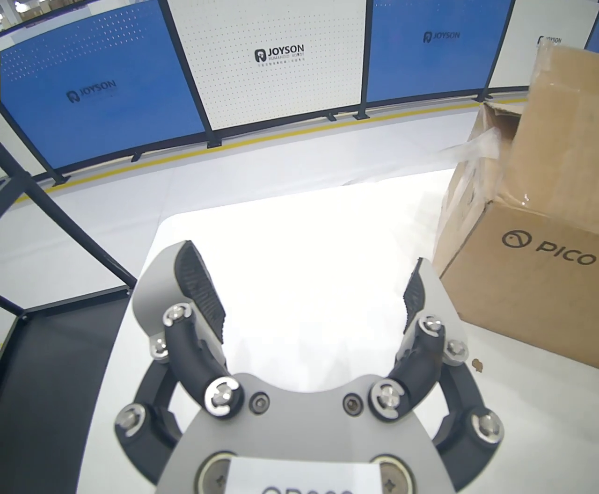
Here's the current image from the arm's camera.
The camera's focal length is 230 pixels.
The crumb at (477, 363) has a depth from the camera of 22.9 cm.
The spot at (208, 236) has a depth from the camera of 39.7 cm.
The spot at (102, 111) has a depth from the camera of 166.4 cm.
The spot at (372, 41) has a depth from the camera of 187.3 cm.
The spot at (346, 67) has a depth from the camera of 196.5 cm.
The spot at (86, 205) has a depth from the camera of 162.4 cm.
